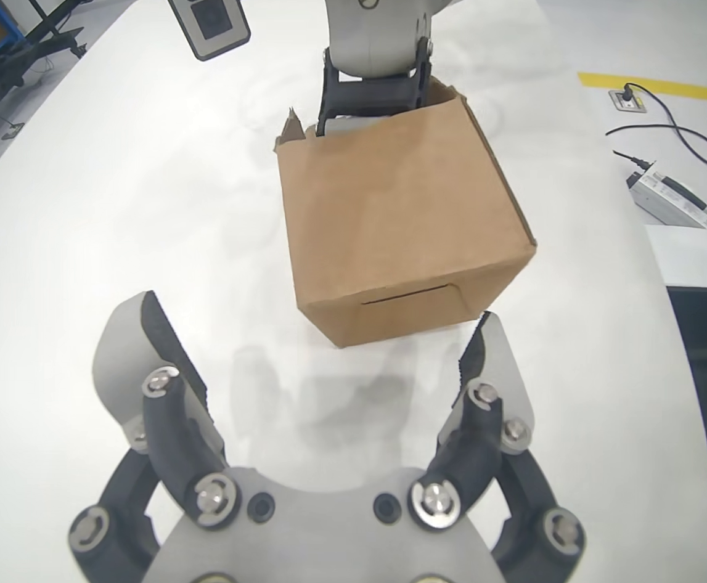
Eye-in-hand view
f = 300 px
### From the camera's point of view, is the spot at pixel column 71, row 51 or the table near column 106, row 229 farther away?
The spot at pixel column 71, row 51.

